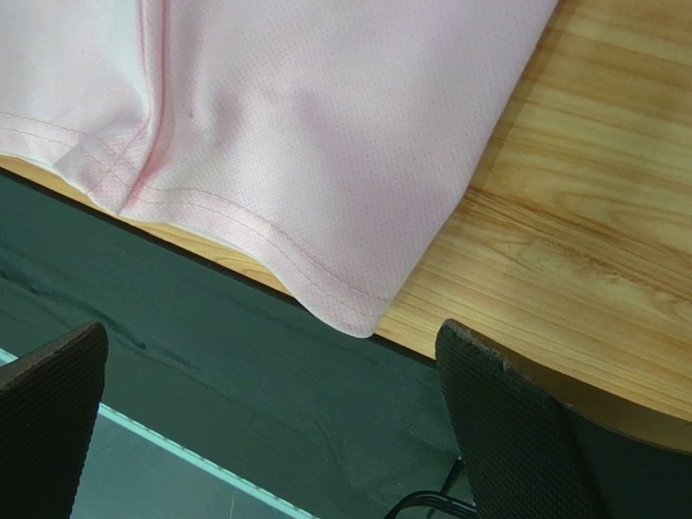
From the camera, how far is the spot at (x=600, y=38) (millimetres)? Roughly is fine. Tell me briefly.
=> Depth: 145 mm.
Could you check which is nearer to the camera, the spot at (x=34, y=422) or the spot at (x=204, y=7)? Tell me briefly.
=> The spot at (x=34, y=422).
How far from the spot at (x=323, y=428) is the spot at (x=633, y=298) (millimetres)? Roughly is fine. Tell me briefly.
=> Around 131 mm, point to point.
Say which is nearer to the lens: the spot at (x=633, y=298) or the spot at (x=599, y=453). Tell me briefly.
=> It's the spot at (x=599, y=453).
